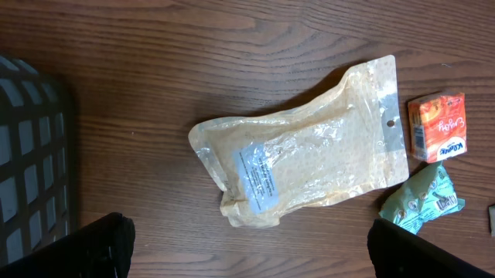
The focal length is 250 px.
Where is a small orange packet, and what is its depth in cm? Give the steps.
Location: (437, 110)
Edges: (436, 94), (439, 160)
Size in pixels = √((439 - 436)² + (160 - 94)²) = 66 px
Physical size ≈ 7.8 cm
Distance from the camera = focal length × physical size / size in pixels = 250 × 7.8 / 66 = 29.5 cm
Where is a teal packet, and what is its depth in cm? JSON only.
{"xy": [425, 200], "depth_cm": 29.7}
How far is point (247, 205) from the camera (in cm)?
26.8
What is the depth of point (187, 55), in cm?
26.1
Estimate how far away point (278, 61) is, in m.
0.273
